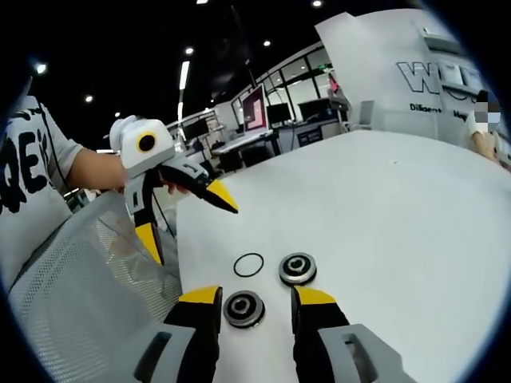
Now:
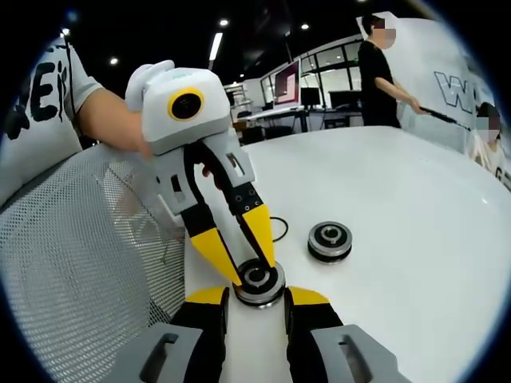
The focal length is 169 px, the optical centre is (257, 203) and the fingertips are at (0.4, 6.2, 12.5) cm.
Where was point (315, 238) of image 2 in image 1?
[284, 270]
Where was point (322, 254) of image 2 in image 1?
[291, 282]
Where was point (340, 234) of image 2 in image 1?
[304, 264]
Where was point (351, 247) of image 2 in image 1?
[316, 271]
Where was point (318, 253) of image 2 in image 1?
[287, 282]
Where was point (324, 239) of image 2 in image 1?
[291, 270]
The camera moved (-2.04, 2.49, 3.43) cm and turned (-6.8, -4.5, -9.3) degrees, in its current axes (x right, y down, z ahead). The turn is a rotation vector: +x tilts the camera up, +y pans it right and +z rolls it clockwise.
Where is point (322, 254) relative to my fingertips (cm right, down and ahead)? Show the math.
Match in image 1: (291, 282)
Lens distortion: too large to triangulate
Depth: about 13.3 cm
Right of the camera: about 5.6 cm
Down from the camera: about 4.4 cm
From the fingertips = (right, down, depth) - fingertips = (5.6, 4.4, 13.3) - (0.4, 6.2, 12.5) = (5.2, -1.8, 0.8) cm
Between the fingers? no
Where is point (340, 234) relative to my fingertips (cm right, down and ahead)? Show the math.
Match in image 1: (304, 264)
Lens distortion: too large to triangulate
Depth: about 13.5 cm
Right of the camera: about 7.4 cm
Down from the camera: about 2.8 cm
From the fingertips = (right, down, depth) - fingertips = (7.4, 2.8, 13.5) - (0.4, 6.2, 12.5) = (7.0, -3.4, 1.0) cm
Between the fingers? no
